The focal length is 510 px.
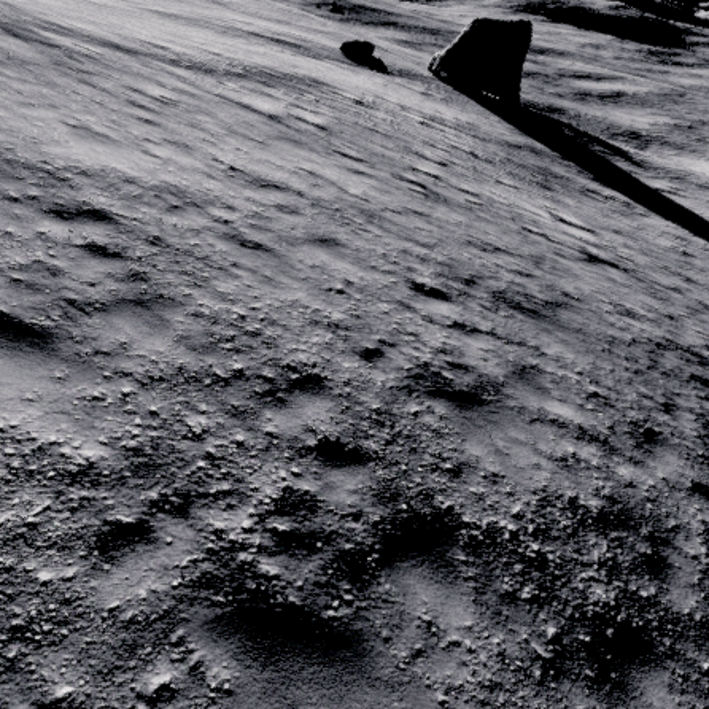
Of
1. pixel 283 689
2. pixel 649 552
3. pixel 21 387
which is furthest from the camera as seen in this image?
pixel 649 552

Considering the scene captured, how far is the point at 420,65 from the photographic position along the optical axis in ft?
165

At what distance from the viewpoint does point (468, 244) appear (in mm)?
12346

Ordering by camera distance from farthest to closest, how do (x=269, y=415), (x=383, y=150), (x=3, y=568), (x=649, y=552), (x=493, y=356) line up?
(x=383, y=150), (x=493, y=356), (x=649, y=552), (x=269, y=415), (x=3, y=568)

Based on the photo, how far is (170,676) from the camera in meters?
3.56

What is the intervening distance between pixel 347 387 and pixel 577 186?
2337cm

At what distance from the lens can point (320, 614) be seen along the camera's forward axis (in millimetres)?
4331

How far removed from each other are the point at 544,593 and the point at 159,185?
26.8 feet

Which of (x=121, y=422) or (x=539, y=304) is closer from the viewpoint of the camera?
(x=121, y=422)

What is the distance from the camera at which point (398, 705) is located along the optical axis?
4130mm

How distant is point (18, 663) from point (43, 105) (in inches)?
394

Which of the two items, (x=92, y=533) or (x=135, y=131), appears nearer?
(x=92, y=533)

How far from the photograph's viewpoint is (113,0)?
30.8m

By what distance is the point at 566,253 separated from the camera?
1473cm

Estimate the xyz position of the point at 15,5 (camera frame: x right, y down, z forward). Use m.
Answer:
(-11.45, -11.78, 15.47)

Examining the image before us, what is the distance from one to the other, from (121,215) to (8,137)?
2562 millimetres

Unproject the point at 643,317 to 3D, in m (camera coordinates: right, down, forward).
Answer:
(7.02, -0.98, 13.00)

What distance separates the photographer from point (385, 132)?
61.6 feet

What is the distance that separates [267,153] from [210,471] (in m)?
9.49

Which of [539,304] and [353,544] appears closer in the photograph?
[353,544]

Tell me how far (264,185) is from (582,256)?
381 inches

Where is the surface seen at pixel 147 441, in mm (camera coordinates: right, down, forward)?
(-1980, 808, 4771)

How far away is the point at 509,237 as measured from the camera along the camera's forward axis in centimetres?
1397
